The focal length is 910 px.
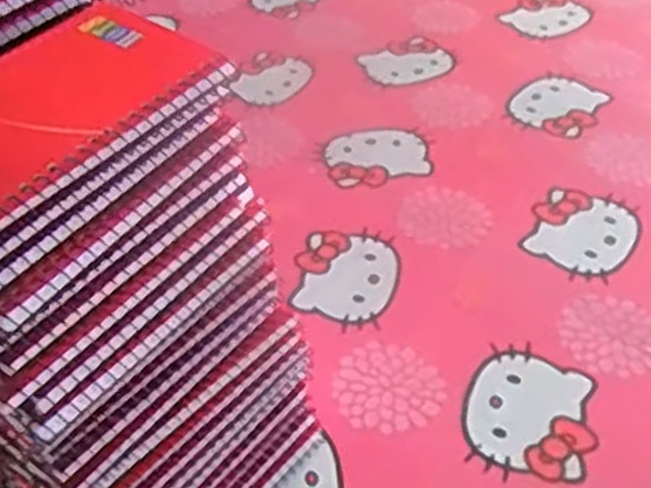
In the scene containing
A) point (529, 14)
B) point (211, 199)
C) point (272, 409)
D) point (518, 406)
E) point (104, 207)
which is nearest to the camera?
point (104, 207)

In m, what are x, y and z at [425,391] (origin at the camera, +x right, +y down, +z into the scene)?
(0.059, 0.086, 0.545)

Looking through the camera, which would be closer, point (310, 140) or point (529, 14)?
point (310, 140)

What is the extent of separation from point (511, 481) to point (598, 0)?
1.805 ft

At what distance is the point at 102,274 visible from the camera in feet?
1.16

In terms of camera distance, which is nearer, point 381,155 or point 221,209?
point 221,209

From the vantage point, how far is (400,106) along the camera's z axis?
0.76 m

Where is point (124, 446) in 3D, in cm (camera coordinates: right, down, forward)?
(-8.7, 8.6, 40.0)

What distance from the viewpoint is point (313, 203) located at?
0.67 metres

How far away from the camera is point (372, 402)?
54.1cm

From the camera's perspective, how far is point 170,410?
1.361 ft

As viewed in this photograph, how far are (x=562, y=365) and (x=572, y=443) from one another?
2.15 inches

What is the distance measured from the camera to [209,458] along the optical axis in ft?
1.48

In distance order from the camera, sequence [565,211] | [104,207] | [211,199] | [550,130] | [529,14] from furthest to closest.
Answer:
[529,14] → [550,130] → [565,211] → [211,199] → [104,207]

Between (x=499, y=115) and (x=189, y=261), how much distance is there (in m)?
0.42

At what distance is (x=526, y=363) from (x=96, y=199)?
308 millimetres

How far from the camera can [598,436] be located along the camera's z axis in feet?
1.68

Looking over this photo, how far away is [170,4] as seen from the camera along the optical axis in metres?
0.92

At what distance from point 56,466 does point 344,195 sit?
35.0 centimetres

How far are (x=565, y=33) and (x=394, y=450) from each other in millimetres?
477

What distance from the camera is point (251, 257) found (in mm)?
420

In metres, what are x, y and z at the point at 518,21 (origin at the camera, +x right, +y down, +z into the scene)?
(0.184, -0.212, 0.848)

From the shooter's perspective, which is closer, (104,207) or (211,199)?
(104,207)
